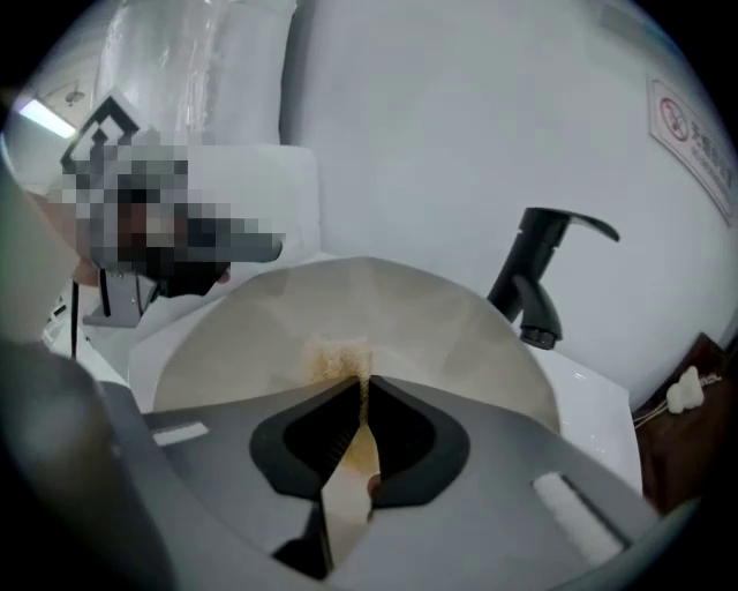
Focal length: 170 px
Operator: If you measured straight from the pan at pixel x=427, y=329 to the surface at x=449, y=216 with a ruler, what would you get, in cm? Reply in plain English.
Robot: The pan at pixel x=427, y=329 and the surface at x=449, y=216 are 17.4 centimeters apart.
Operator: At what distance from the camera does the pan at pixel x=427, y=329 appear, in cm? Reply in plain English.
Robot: In this image, the depth of the pan at pixel x=427, y=329 is roughly 19.1 centimeters.
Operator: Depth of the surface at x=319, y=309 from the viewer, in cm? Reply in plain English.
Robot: The surface at x=319, y=309 sits 18.8 centimeters from the camera.
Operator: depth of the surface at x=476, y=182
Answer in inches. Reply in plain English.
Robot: From where the picture was taken, the surface at x=476, y=182 is about 7.6 inches away.
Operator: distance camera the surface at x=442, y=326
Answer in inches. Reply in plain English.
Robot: The surface at x=442, y=326 appears at a camera distance of 7.2 inches.
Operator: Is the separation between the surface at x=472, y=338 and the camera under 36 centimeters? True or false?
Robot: True.
